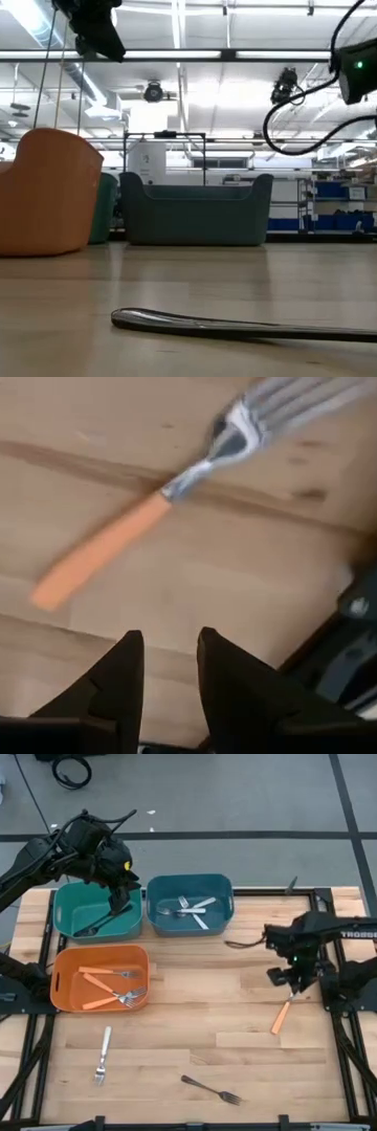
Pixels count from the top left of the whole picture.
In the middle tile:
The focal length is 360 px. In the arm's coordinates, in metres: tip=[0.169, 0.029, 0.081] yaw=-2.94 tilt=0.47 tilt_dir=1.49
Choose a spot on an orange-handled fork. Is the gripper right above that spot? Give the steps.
Orange-handled fork: at (154, 510)
Where the gripper would land: (189, 486)
Offset right in the picture ≈ -0.015 m
Offset up in the picture ≈ -0.014 m
Picture right, in the arm's axes = (cos(yaw), sin(yaw)) = (cos(-2.94), sin(-2.94)) = (-0.980, -0.200)
Picture up, in the arm's axes = (-sin(yaw), cos(yaw)) = (0.200, -0.980)
Move = offset right * picture right + offset up * picture up = -0.015 * (-0.980, -0.200) + (-0.014) * (0.200, -0.980) = (0.012, 0.017) m
New position = tip + move = (0.169, 0.029) + (0.012, 0.017) = (0.181, 0.046) m
Distance to move = sqrt(0.012^2 + 0.017^2) = 0.021 m
Lined up (within 0.02 m)? 0.021 >= 0.02, so no
